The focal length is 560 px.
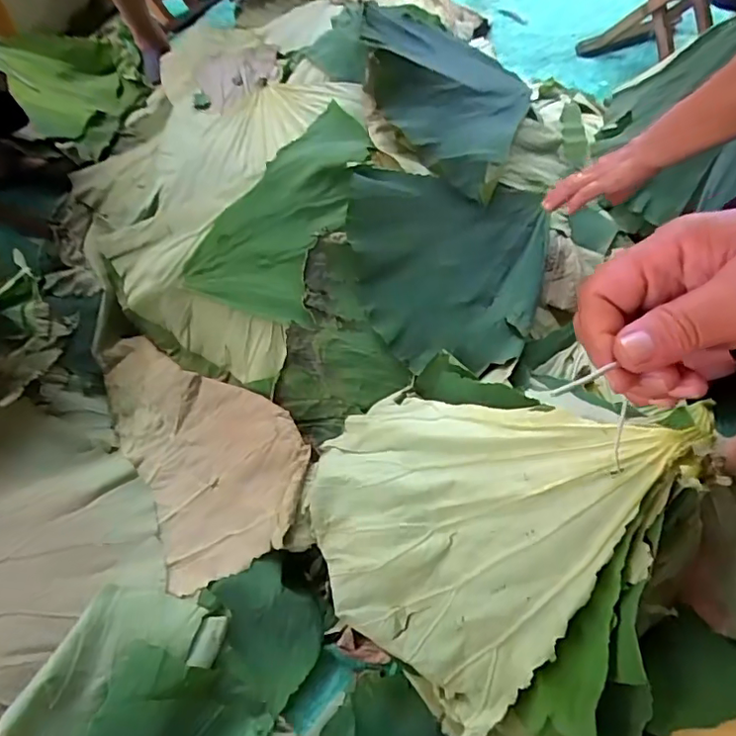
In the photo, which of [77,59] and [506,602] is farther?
[77,59]

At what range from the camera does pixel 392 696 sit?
566mm

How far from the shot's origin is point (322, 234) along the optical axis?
727 millimetres

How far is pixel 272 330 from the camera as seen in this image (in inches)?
28.47

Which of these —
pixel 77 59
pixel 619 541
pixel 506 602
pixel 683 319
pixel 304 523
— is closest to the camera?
pixel 683 319

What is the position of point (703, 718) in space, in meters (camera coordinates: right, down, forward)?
(0.334, 0.348, 0.557)

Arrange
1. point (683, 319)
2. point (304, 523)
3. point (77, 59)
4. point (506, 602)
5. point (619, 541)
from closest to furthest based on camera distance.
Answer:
point (683, 319)
point (619, 541)
point (506, 602)
point (304, 523)
point (77, 59)

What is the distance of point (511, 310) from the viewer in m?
0.740

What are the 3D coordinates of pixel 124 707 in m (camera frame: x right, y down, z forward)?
(-0.226, 0.315, 0.520)

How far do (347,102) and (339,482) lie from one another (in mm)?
562

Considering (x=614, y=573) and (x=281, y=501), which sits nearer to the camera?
(x=614, y=573)

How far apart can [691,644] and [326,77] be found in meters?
0.889

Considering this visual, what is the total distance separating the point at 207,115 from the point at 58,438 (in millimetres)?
558

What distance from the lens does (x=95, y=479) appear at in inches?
27.57

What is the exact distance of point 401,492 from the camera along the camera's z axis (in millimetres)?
555

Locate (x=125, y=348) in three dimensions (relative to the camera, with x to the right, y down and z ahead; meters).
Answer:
(-0.352, -0.028, 0.813)

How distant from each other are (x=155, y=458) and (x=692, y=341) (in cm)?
65.7

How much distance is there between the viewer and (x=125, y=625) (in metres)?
0.570

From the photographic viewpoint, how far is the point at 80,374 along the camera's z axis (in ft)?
2.759

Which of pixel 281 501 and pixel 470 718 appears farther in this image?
pixel 281 501

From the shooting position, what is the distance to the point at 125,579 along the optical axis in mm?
605

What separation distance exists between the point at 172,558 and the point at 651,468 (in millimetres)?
502

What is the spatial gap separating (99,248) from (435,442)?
1.916 ft
